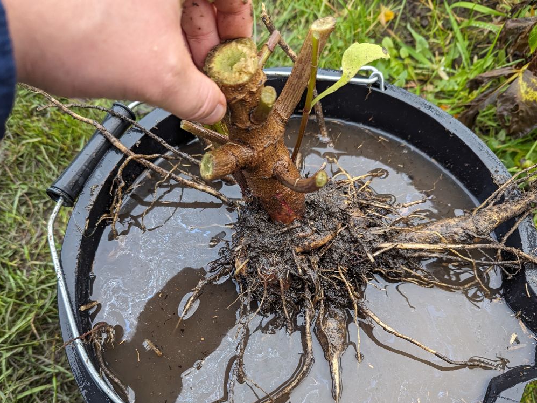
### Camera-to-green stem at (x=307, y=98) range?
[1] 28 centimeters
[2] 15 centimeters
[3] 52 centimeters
[1] 28 centimeters

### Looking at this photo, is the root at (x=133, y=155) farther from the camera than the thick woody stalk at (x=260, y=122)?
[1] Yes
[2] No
[1] Yes

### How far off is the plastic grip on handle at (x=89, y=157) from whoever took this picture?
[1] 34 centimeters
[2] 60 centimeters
[1] 34 centimeters

